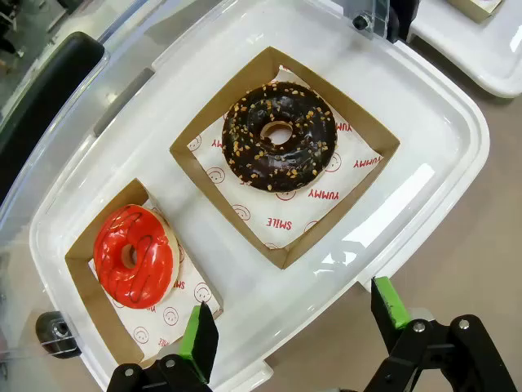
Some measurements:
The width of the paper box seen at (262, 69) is 15 centimetres.
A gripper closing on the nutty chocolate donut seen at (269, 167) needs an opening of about 9 centimetres.
